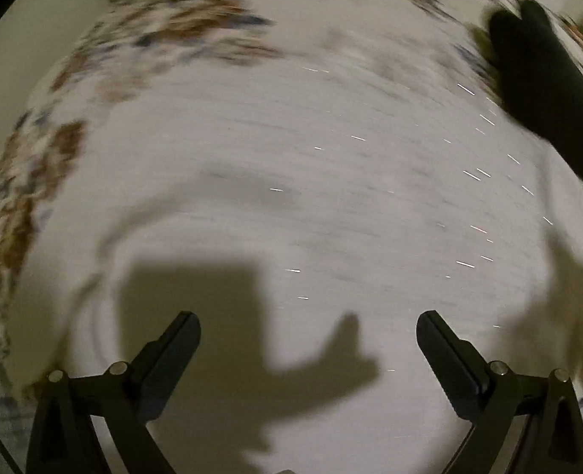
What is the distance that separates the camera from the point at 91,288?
7.43 inches

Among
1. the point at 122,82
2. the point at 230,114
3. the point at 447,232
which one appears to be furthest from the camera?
the point at 122,82

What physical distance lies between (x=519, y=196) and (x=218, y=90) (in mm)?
316

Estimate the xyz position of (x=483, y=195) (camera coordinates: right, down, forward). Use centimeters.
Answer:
(16.0, -3.5, 17.2)

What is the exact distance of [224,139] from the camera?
215mm

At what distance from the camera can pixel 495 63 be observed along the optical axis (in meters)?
0.22

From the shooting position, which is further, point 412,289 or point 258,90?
point 258,90

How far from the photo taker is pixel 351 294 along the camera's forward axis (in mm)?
165

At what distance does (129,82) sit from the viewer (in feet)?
0.86

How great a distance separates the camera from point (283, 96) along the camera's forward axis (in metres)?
0.22

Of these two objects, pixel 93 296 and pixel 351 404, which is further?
pixel 93 296

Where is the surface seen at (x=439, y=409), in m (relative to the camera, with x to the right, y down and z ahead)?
(0.104, 0.126, 0.134)

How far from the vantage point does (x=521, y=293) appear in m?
0.15

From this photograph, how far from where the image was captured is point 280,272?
175 mm

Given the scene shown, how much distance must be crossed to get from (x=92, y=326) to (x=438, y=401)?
0.973 ft

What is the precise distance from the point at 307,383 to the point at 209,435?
0.09 m

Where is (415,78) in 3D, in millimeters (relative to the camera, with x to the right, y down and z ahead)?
(130, -170, 217)

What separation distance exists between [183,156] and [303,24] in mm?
240

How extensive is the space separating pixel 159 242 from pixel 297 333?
128 mm

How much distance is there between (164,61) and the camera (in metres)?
0.27

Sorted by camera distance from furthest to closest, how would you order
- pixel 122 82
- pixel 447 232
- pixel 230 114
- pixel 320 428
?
1. pixel 122 82
2. pixel 230 114
3. pixel 447 232
4. pixel 320 428

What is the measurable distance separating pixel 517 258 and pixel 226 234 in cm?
23.6

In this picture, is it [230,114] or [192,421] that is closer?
[192,421]
